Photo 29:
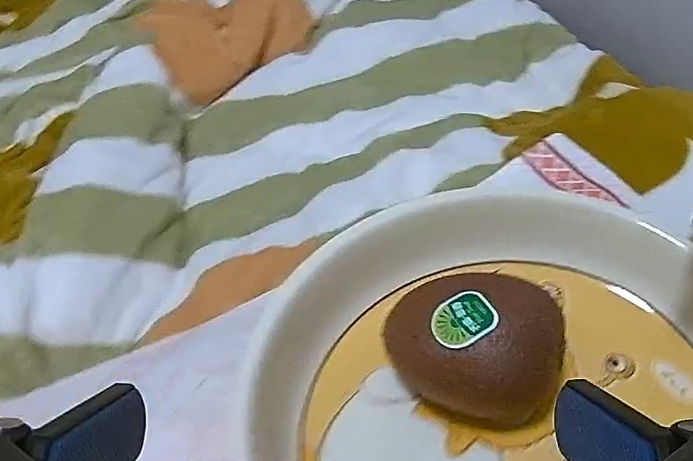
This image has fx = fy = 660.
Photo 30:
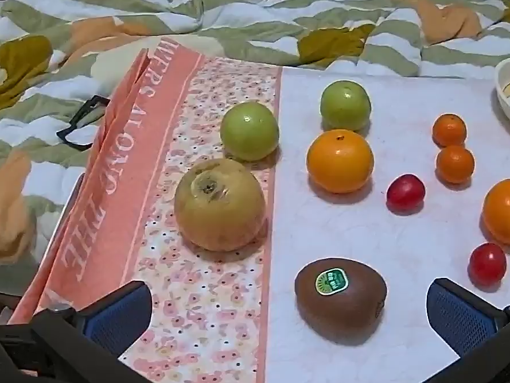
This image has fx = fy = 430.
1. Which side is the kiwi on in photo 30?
Right
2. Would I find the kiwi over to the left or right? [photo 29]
Right
